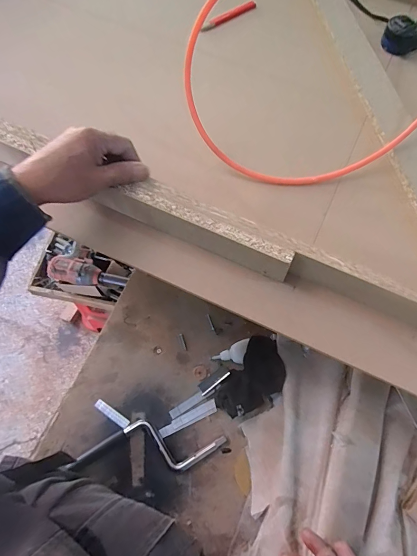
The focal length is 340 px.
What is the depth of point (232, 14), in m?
0.63
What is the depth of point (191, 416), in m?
0.56
